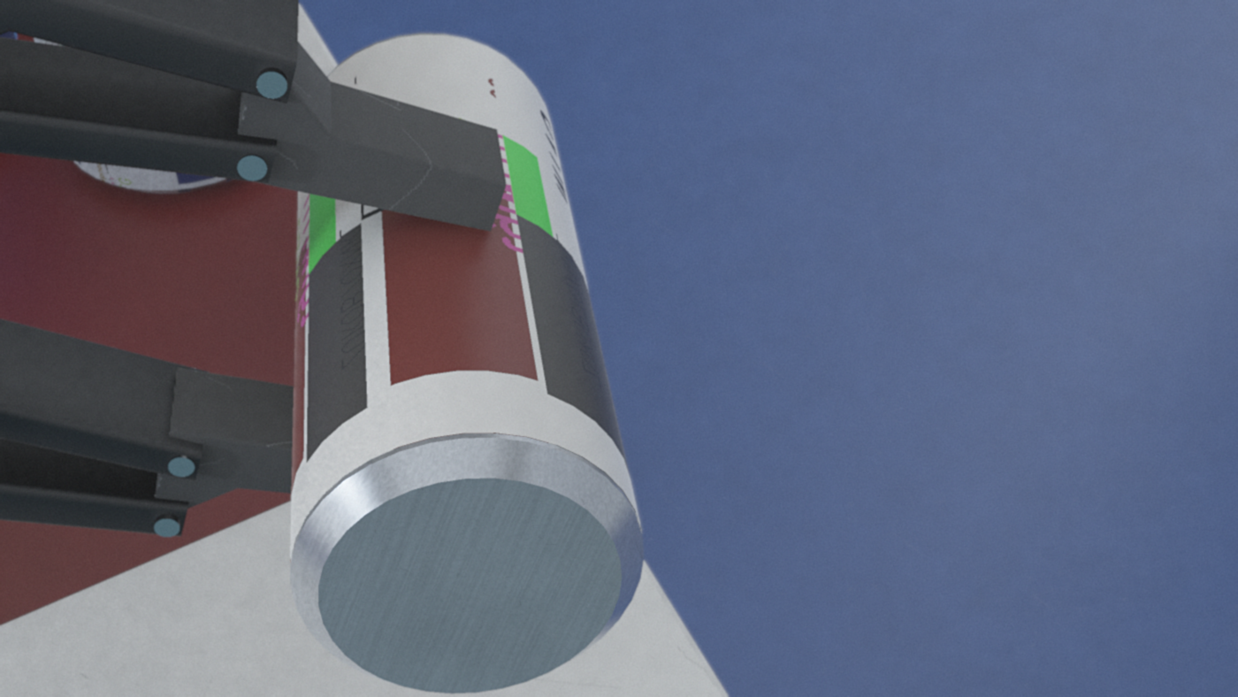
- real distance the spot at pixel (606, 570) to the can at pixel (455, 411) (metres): 0.034
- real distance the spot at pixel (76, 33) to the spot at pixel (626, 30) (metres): 1.589
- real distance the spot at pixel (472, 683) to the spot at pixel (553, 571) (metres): 0.026
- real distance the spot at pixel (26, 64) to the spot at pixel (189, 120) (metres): 0.028
